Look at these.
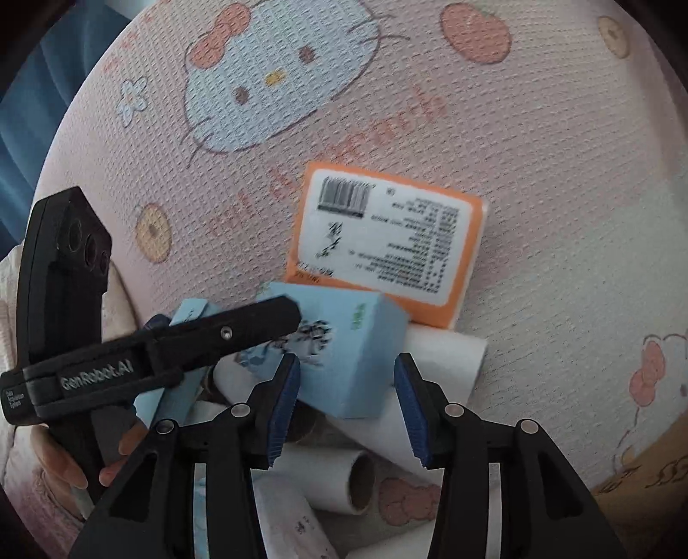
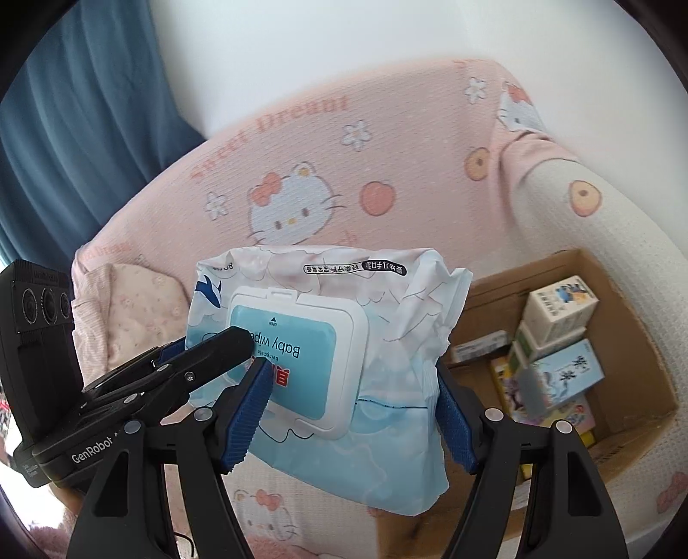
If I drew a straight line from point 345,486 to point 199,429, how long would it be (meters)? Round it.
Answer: 0.07 m
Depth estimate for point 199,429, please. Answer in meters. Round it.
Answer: 0.07 m
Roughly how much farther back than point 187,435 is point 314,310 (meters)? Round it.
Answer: 0.05 m
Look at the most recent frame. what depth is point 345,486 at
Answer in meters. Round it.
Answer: 0.10 m
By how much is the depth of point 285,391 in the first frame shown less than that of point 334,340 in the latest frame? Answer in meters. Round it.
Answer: 0.02 m
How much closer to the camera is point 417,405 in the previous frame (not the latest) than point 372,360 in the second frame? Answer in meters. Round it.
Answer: 0.02 m
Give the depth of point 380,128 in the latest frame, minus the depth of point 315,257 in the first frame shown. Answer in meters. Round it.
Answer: 0.33 m
